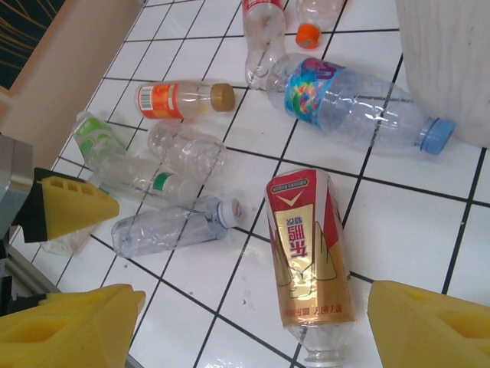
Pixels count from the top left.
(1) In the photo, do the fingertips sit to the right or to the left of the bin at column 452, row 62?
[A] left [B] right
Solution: [A] left
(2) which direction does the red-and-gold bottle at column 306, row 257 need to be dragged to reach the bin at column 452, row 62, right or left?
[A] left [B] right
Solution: [B] right
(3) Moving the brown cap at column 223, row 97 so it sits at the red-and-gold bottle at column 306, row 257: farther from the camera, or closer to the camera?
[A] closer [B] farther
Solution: [A] closer
